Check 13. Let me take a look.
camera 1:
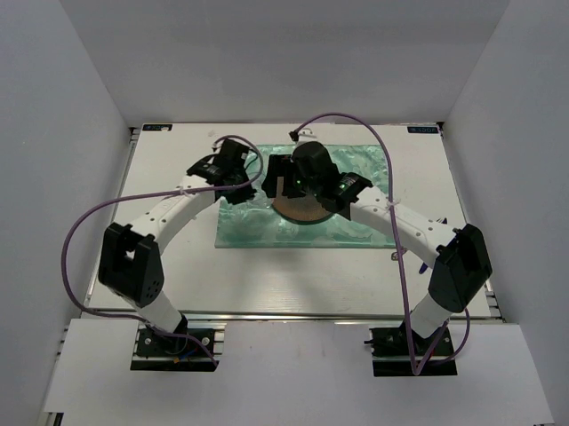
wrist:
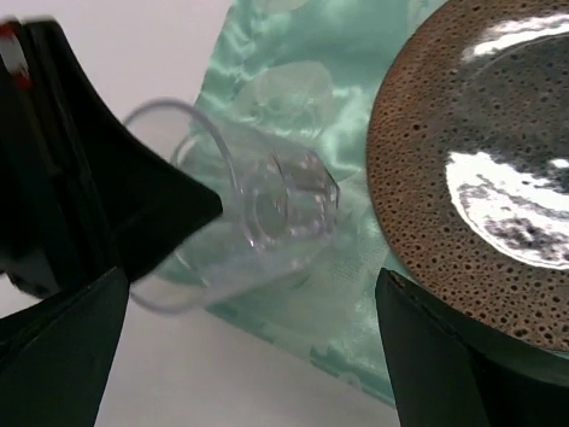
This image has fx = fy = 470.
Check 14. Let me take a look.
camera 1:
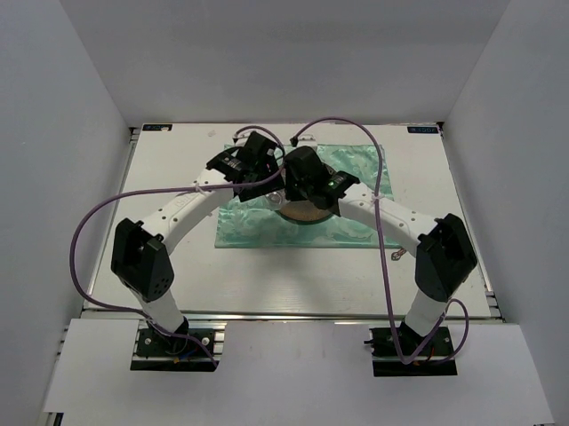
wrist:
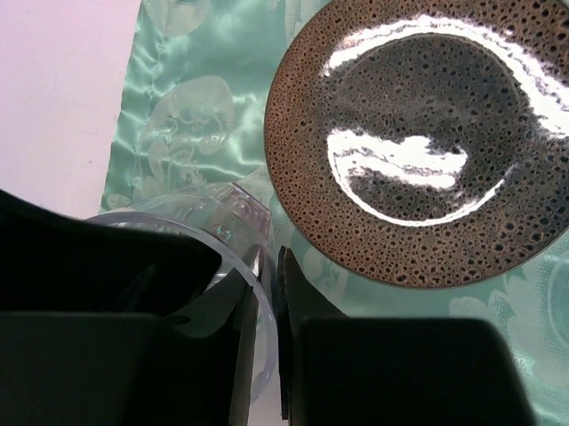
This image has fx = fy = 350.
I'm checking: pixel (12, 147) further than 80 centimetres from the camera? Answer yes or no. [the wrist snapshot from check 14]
no
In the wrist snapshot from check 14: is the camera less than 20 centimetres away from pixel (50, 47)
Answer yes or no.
no
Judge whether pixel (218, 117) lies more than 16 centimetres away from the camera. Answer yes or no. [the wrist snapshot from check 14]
yes
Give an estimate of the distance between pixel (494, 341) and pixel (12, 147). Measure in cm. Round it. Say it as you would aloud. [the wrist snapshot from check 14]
forty-seven centimetres
